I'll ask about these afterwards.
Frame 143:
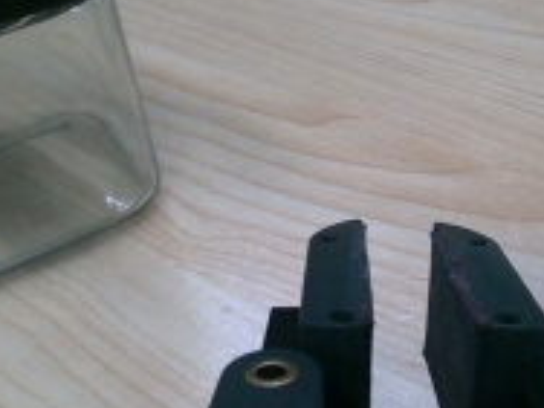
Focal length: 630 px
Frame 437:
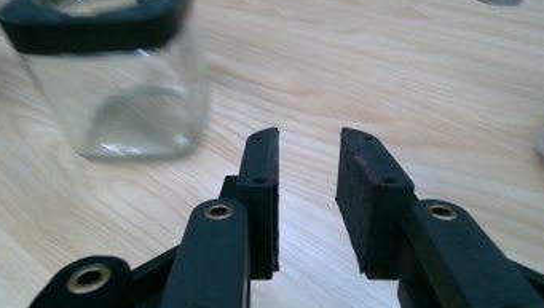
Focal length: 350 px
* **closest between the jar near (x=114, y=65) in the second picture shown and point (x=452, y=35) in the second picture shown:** The jar near (x=114, y=65) in the second picture shown
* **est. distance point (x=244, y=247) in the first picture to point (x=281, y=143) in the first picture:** 5 centimetres
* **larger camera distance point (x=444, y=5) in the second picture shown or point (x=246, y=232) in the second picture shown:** Point (x=444, y=5) in the second picture shown
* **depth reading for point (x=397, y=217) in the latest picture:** 8 centimetres
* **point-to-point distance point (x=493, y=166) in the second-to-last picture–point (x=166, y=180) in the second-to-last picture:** 10 centimetres
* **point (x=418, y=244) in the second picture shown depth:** 7 centimetres
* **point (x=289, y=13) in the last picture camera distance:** 32 centimetres
